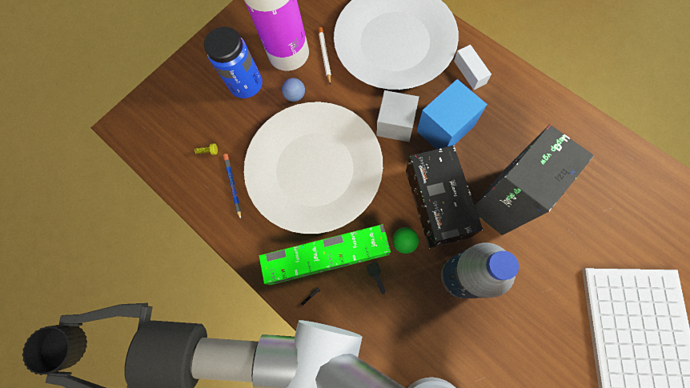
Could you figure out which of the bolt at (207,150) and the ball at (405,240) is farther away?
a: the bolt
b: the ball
a
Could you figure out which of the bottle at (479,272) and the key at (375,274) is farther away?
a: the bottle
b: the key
b
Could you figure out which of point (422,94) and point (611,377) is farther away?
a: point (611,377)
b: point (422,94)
b
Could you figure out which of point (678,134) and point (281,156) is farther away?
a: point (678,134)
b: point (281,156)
a
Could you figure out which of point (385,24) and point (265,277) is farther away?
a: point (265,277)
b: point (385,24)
b
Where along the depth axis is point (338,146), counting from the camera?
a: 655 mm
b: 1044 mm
a
